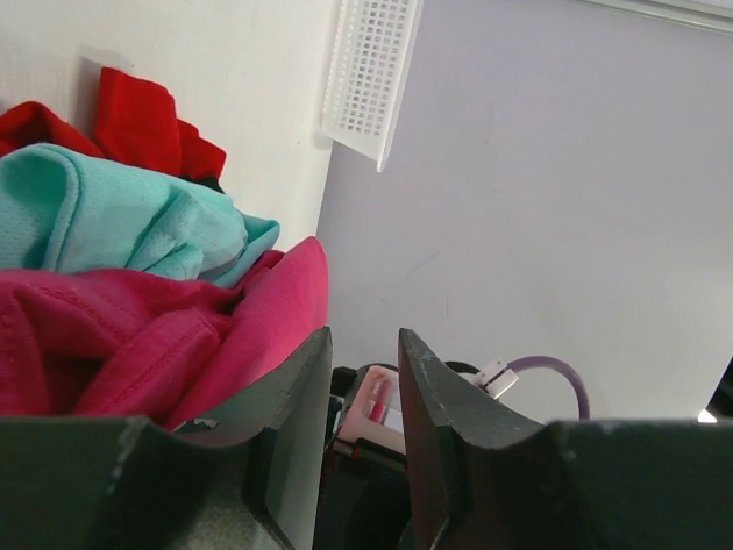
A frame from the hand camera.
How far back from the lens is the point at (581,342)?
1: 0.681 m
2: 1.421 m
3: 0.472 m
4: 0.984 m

4

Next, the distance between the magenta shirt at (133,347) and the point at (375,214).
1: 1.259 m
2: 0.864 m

2

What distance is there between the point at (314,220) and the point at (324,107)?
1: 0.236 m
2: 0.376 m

1

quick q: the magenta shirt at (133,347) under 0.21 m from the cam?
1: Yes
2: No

1

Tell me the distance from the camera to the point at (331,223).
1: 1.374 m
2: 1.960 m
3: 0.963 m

3

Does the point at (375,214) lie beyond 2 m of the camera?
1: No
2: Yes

1

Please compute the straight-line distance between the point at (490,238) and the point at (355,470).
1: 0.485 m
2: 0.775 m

2

